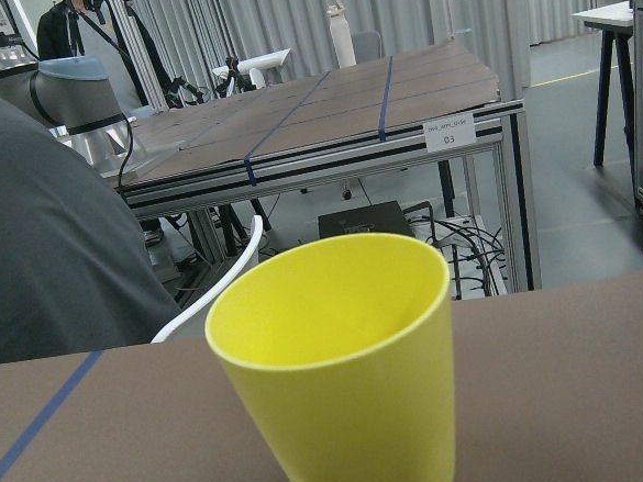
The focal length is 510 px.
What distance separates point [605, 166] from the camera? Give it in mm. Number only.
2565
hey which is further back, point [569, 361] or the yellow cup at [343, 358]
point [569, 361]
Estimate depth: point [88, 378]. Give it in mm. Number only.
319
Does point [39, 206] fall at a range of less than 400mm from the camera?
nope
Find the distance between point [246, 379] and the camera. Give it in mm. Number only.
141
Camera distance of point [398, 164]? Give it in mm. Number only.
880
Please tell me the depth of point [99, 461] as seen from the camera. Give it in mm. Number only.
250
